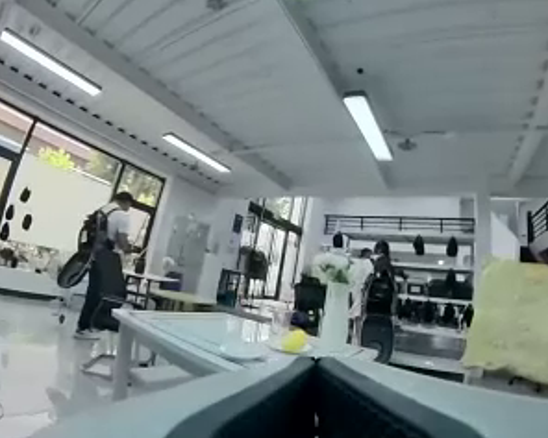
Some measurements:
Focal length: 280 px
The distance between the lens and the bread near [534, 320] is 0.18 m.
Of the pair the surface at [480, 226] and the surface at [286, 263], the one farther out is the surface at [286, 263].
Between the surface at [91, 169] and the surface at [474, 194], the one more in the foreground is the surface at [474, 194].
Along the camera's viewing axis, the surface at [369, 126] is 2.53 m out.
